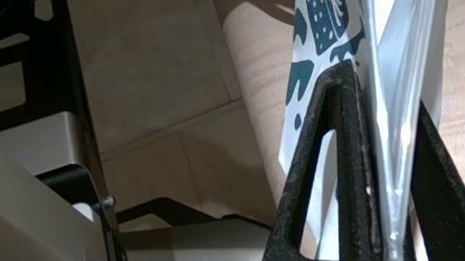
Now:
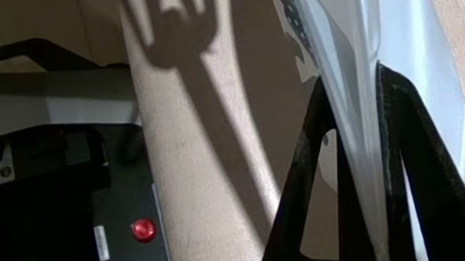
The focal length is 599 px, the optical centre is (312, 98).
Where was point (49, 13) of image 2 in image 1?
[162, 169]
